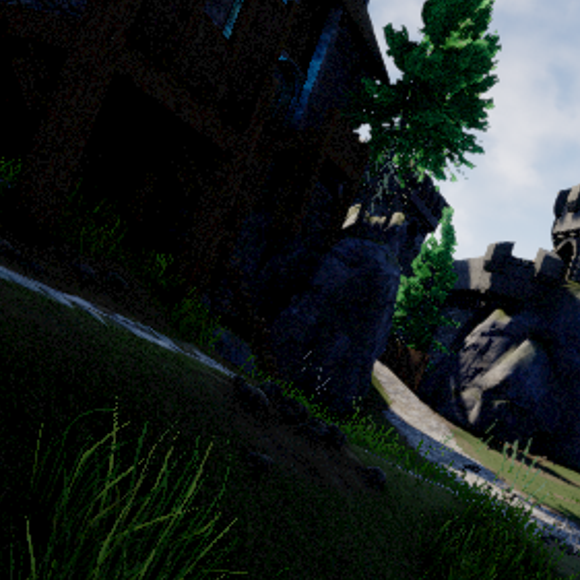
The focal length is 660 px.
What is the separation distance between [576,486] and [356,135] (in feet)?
55.9

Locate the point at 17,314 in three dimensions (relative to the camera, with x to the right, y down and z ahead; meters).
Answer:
(-1.29, 0.12, 3.34)

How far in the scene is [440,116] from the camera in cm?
2385

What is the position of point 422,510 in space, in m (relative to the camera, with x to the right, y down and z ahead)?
(1.33, 2.21, 6.43)

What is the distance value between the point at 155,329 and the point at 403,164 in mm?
20962

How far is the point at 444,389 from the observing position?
38.6 metres

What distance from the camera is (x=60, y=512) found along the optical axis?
2567 millimetres

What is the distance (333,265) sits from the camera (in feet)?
74.0

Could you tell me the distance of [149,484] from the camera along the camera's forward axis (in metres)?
3.26

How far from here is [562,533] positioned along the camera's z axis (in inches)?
621

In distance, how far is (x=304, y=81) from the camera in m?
24.2

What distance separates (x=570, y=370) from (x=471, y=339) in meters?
6.19

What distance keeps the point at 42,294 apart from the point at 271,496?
1.82 metres

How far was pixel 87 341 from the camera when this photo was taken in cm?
373

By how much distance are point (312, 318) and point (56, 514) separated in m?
20.1

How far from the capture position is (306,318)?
886 inches

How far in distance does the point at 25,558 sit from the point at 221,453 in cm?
169

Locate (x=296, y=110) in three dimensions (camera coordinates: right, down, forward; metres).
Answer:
(0.32, -6.48, 24.23)
